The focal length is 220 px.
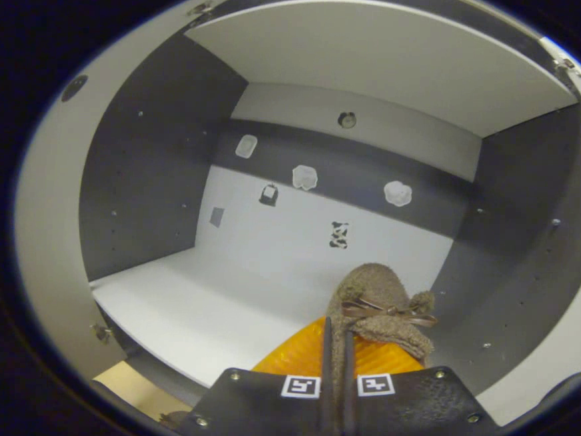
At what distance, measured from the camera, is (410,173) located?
0.313 m

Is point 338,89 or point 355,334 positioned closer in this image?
point 355,334

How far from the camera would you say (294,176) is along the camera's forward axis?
0.376 meters

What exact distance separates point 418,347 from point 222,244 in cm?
42.0

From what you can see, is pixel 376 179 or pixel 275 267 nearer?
pixel 376 179

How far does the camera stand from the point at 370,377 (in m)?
0.057

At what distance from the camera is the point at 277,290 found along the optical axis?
1.328 ft

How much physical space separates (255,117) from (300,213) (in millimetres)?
243

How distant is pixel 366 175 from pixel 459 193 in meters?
0.176

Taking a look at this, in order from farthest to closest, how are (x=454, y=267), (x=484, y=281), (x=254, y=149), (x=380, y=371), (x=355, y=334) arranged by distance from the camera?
(x=254, y=149)
(x=454, y=267)
(x=484, y=281)
(x=355, y=334)
(x=380, y=371)

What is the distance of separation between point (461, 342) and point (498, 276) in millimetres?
102

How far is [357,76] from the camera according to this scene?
0.894 ft

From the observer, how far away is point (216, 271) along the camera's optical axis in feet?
1.352

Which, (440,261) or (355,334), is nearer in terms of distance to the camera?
(355,334)

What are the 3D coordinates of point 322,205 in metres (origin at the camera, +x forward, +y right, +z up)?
(0.367, 0.054, 0.024)

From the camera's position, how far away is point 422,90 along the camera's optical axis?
23.4 cm

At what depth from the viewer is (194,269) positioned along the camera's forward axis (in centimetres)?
39.1

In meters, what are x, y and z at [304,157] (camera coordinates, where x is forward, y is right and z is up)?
(0.367, 0.022, 0.122)

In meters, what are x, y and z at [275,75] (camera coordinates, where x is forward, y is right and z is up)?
(0.339, -0.050, 0.323)

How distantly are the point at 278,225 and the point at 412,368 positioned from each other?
1.143ft

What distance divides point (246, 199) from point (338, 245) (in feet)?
0.663

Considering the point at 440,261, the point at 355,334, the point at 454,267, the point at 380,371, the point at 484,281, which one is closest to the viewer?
the point at 380,371

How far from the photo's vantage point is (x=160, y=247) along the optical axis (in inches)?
14.60
